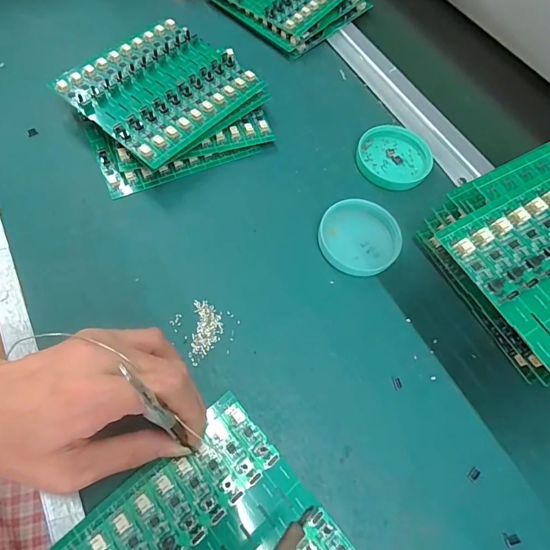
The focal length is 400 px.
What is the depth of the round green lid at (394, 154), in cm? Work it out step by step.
Endpoints: (355, 158), (433, 158)
True size ≈ 7.2 cm
Size in the image = 433 − 355 = 78 px
Depth = focal length × true size ÷ size in the image = 400 × 7.2 ÷ 78 = 36.9 cm
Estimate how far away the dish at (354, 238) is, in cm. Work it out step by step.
Endpoints: (317, 238), (402, 238)
True size ≈ 6.9 cm
Size in the image = 402 − 317 = 85 px
Depth = focal length × true size ÷ size in the image = 400 × 6.9 ÷ 85 = 32.5 cm
